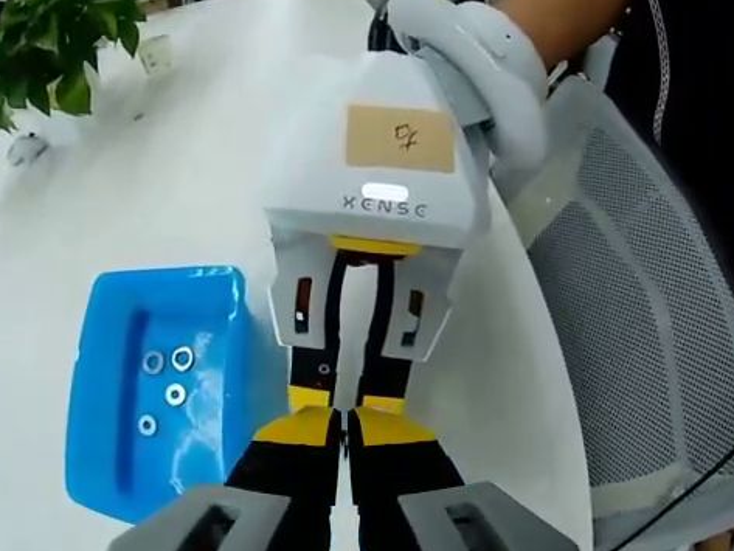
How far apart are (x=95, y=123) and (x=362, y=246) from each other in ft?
2.001

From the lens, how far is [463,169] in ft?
0.240

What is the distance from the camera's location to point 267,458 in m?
0.073

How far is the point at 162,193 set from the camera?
0.980 feet

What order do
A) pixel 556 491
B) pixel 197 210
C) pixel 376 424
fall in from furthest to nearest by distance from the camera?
pixel 197 210 → pixel 556 491 → pixel 376 424

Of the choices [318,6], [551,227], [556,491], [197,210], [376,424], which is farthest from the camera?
[318,6]

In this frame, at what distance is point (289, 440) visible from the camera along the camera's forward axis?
0.083 m

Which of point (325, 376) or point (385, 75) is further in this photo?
point (325, 376)

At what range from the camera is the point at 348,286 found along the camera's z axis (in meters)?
0.261

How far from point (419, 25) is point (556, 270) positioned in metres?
0.325

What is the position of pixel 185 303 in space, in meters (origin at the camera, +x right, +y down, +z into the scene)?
(-0.135, 0.022, 0.218)

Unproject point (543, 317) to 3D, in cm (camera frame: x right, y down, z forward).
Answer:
(15.8, 3.8, 26.0)

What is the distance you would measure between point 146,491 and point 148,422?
0.053 meters

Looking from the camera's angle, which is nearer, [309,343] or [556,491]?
[309,343]

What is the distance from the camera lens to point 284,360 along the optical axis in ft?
0.734

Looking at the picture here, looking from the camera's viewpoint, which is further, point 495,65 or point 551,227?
point 551,227

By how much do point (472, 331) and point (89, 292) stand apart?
347mm

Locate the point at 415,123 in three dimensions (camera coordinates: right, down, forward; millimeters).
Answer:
(12, -36, 71)

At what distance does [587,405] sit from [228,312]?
13.29 inches

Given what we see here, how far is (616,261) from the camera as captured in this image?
0.247 m

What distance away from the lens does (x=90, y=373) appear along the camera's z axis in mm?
156

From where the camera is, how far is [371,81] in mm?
72

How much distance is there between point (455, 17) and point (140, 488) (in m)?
0.298
